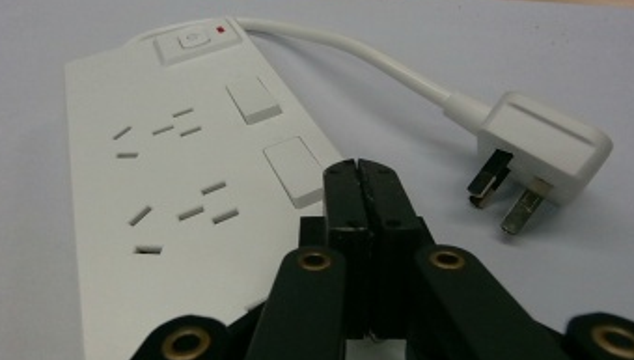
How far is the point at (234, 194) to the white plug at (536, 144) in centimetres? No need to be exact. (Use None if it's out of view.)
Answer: I'd say 9 cm.
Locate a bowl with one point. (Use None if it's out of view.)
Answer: None
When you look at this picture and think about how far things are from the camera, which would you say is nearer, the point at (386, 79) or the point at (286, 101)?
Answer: The point at (286, 101) is nearer.
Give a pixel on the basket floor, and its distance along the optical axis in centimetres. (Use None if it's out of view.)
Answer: None
